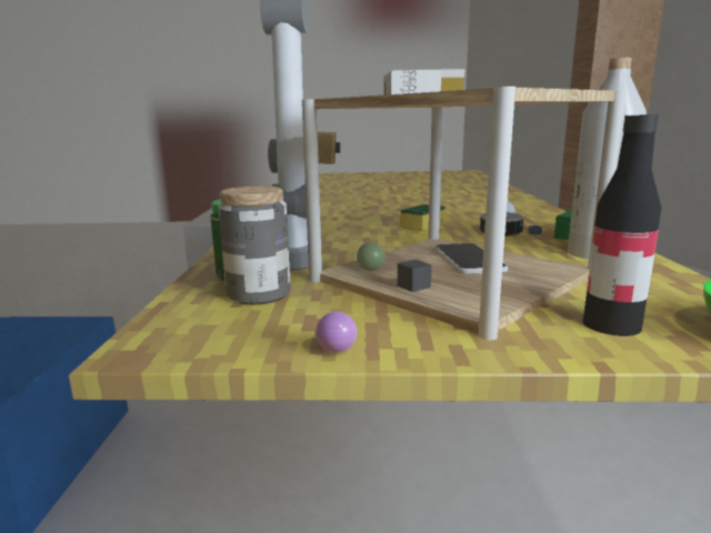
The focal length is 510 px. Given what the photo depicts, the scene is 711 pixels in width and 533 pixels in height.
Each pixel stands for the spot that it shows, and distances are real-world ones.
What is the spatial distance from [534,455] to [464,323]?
1.225 m

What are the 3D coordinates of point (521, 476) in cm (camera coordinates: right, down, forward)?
(48.8, 61.9, 151.1)

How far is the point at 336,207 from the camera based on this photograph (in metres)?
1.374

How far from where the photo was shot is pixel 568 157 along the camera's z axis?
1948 mm

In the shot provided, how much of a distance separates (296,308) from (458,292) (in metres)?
0.212

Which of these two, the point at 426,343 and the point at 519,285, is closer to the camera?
the point at 426,343

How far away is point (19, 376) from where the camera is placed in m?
1.321

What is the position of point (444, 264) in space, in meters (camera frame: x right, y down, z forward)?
(0.138, -0.003, 0.789)

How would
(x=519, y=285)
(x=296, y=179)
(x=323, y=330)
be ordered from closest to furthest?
(x=323, y=330), (x=519, y=285), (x=296, y=179)

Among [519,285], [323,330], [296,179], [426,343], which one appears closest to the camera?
[323,330]

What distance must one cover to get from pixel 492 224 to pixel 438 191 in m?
0.414

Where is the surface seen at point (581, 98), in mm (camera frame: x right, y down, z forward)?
(270, -201, 616)

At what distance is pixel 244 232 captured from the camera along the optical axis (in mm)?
632

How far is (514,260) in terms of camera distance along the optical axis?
31.80 inches

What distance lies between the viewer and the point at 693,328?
58.3cm

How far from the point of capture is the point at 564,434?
1.708 meters

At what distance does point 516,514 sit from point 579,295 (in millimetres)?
933

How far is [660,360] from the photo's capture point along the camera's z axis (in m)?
0.510

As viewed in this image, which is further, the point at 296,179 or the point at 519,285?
the point at 296,179

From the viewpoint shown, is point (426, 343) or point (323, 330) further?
point (426, 343)

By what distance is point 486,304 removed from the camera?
1.797 ft

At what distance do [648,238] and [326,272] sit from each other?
1.356ft

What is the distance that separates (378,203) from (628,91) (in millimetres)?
725
